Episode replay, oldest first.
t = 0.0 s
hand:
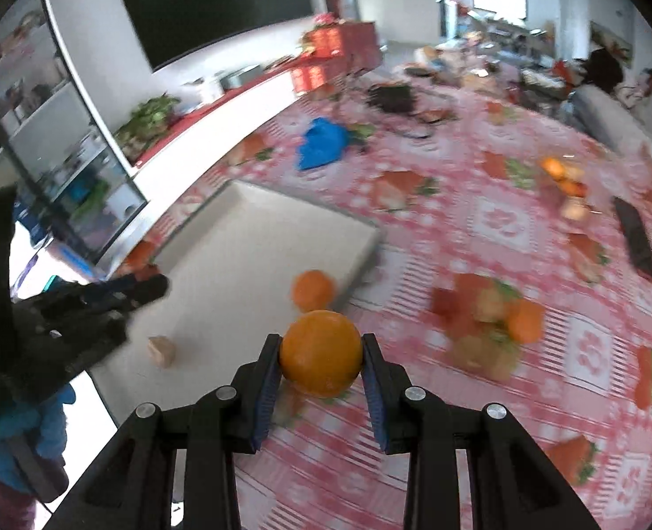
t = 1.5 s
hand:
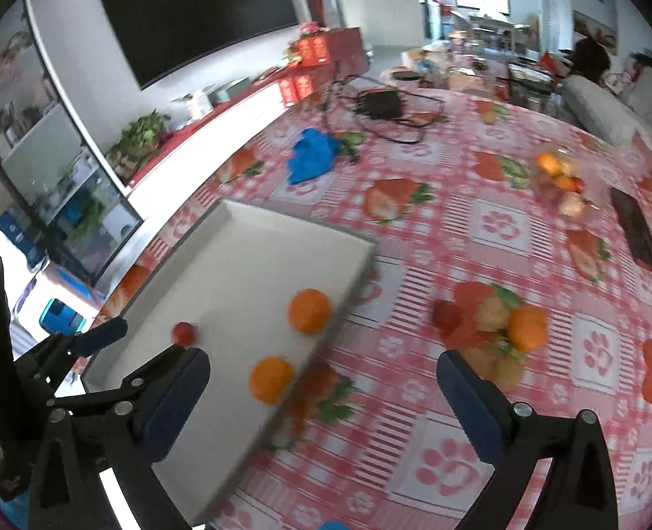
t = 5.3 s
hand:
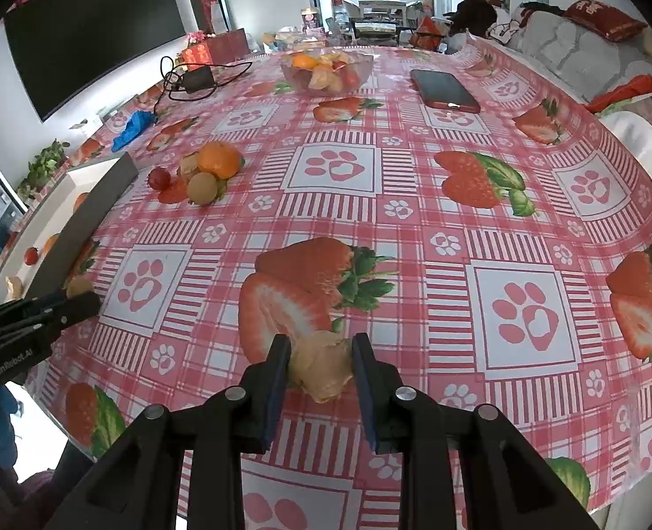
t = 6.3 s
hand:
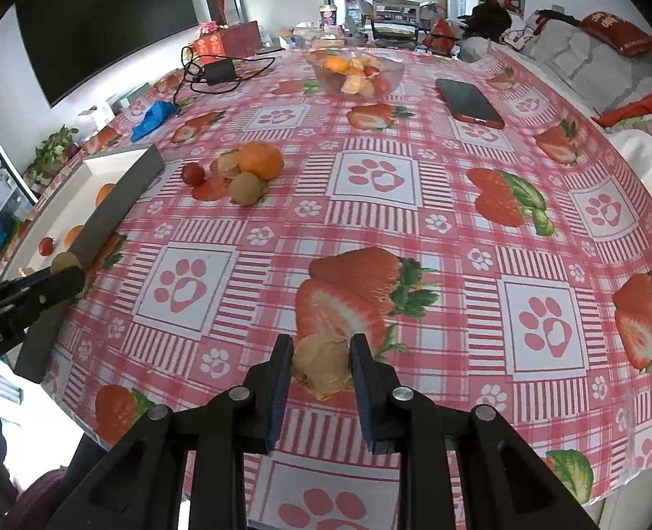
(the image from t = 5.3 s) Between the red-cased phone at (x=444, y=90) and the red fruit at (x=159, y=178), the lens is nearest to the red fruit.
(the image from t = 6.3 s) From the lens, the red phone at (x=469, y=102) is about 29.8 cm away.
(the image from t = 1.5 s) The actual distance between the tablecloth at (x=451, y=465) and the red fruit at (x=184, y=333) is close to 24.8 cm.
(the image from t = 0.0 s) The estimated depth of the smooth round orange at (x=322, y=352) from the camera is 9.5 cm.
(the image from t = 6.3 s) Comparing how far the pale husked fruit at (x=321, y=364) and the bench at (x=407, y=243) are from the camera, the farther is the bench.
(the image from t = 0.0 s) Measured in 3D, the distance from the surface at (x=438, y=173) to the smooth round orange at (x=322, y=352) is 30.7 cm.
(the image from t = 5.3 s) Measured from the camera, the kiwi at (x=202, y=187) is 18.9 cm away.
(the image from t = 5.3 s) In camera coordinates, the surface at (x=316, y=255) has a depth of 16.0 cm.
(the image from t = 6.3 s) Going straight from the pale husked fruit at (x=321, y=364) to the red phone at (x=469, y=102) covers 39.3 cm.
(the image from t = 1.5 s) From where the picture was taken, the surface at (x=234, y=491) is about 14.9 cm away.
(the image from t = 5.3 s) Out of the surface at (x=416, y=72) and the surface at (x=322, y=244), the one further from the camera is the surface at (x=416, y=72).
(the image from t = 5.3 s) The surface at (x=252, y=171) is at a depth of 22.0 cm.
